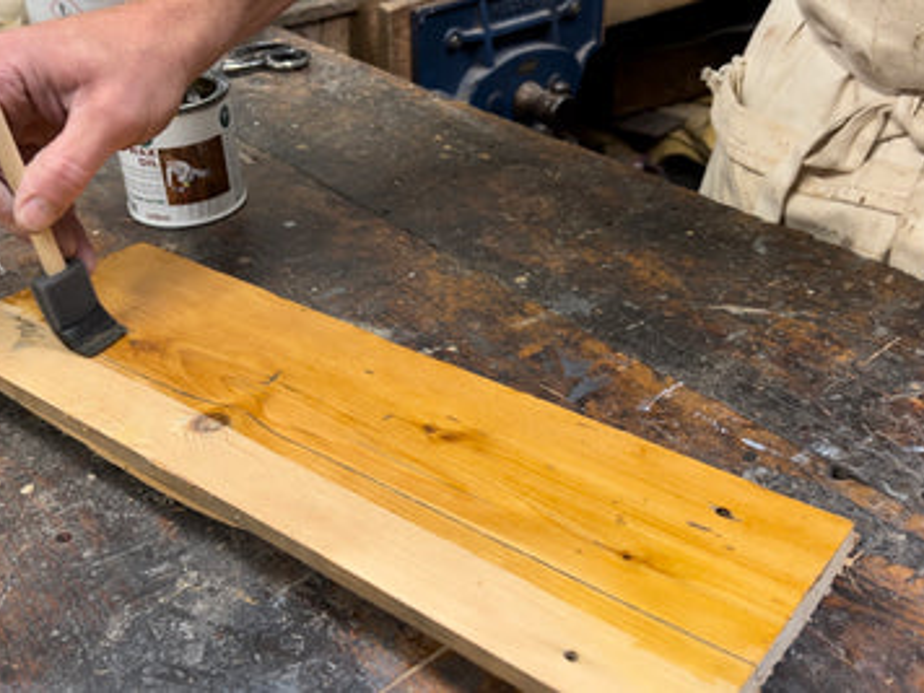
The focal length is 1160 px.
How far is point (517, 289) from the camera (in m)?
0.700
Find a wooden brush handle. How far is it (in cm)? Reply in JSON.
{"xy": [6, 154], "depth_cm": 58.8}
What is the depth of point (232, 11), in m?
0.650
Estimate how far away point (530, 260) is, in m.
0.727
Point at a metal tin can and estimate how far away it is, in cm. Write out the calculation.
Pixel: (188, 164)
Edge pixels: (157, 224), (227, 84)
Apparent size = √((227 − 157)² + (224 − 84)²) = 157 px
Actual size ≈ 10.2 cm
Depth = focal length × actual size ÷ apparent size = 1160 × 10.2 ÷ 157 = 75.4 cm
